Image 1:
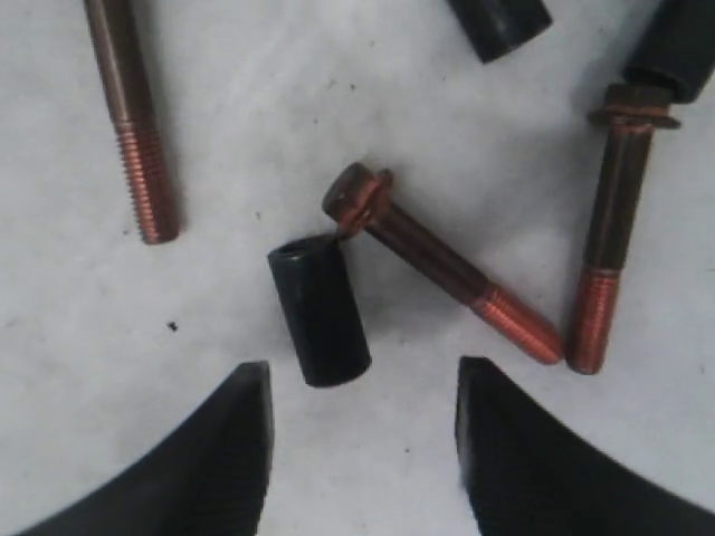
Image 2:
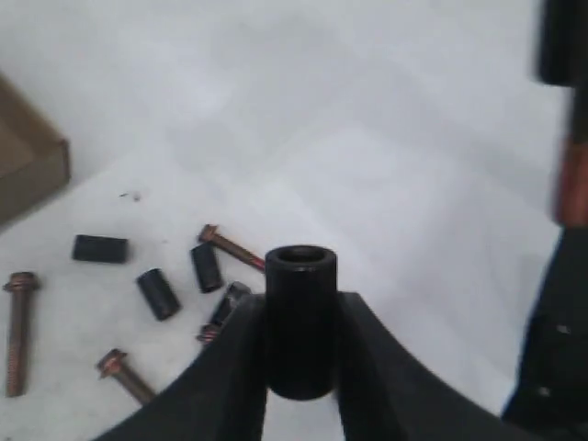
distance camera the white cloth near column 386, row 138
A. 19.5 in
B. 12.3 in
A
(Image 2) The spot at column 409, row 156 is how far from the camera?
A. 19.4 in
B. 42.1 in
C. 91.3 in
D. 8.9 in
A
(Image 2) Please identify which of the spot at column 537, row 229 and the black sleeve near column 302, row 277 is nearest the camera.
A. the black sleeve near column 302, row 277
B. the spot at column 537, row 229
A
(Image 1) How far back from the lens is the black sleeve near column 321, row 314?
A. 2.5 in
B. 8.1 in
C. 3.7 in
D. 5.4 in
D
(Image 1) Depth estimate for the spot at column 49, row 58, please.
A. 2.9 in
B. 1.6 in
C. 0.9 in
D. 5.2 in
D
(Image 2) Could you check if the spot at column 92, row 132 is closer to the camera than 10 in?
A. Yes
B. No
B
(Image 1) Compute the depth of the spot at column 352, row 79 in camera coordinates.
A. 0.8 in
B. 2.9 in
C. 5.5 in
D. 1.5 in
C
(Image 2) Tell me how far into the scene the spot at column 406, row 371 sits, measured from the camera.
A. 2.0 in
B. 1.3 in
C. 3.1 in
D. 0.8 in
C
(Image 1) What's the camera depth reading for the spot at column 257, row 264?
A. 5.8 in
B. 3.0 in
A
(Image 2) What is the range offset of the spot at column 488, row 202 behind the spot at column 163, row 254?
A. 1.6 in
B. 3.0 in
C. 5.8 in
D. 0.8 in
C
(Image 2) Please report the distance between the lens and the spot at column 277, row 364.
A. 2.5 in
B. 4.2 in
B
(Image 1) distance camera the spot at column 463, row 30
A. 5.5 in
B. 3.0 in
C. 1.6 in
A
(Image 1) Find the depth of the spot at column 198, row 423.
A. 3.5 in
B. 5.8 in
A
